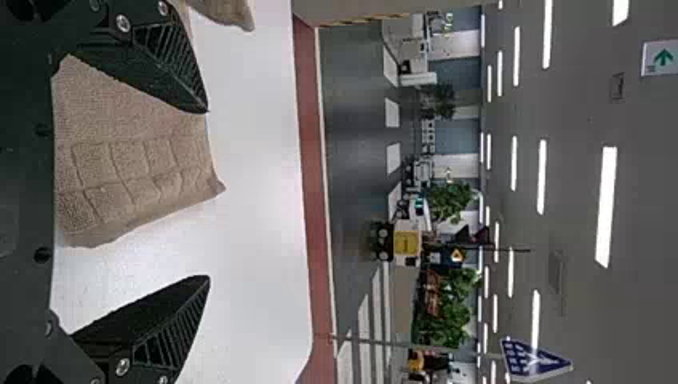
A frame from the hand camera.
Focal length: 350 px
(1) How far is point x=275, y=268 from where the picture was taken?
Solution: I'd estimate 53.1 centimeters.
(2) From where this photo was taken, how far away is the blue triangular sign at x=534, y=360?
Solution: Looks like 275.8 centimeters.
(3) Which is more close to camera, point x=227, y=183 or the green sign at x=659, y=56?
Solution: Point x=227, y=183.
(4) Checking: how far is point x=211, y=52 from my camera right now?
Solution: 38.7 centimeters.
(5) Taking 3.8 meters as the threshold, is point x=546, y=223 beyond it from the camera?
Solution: yep
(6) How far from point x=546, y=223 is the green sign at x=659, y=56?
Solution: Just about 383.5 centimeters.
